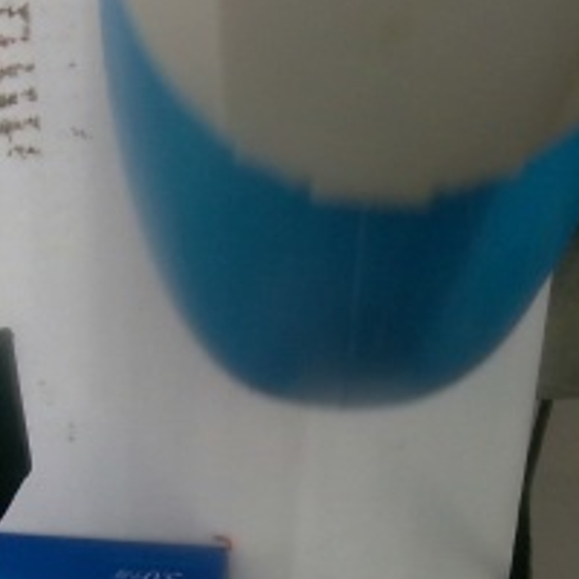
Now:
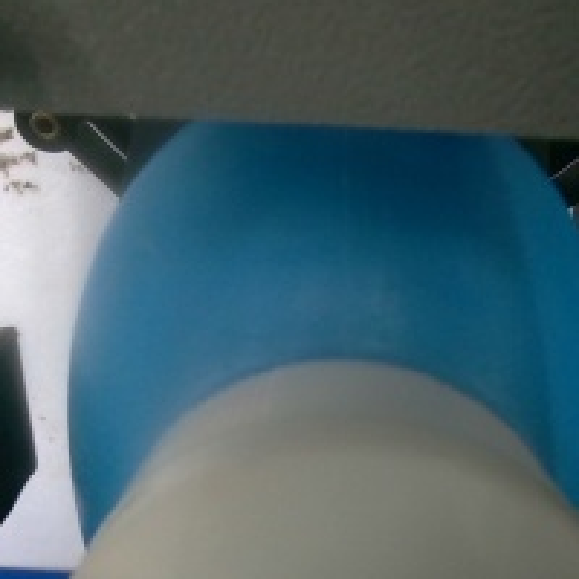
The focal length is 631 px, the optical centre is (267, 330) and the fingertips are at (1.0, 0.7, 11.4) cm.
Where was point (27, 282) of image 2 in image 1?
[29, 246]
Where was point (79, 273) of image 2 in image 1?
[80, 240]
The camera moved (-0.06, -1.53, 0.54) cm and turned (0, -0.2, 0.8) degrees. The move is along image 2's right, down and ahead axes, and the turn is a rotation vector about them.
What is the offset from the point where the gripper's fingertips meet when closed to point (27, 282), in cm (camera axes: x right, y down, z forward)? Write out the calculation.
Match in image 1: (29, 246)
Lens distortion: small
Corrected for the turn = (29, 246) rotated by (0, 0.2, -0.8) degrees = (30, 249)
Parallax in y = 249 - 282 = -33 px
Pixels from centre = 249 - 330 = -81 px
Depth = (focal length * move down - pixels from centre * move ahead) / parallax = (631 * (-1.53) - (-81) * 0.54) / (-33) = (-965.43 - (-43.74)) / (-33) = -921.69 / (-33) = 27.9 cm
Right of the camera = (x - centre x) * depth / focal length = (27 - 267) * 27.9 / 631 = -10.6 cm
Down from the camera = (y - centre y) * depth / focal length = (282 - 330) * 27.9 / 631 = -2.1 cm
Offset = (right, down, depth) - fingertips = (-10.6, -2.1, 27.9) - (1.0, 0.7, 11.4) = (-11.6, -2.8, 16.5) cm
Between the fingers? no
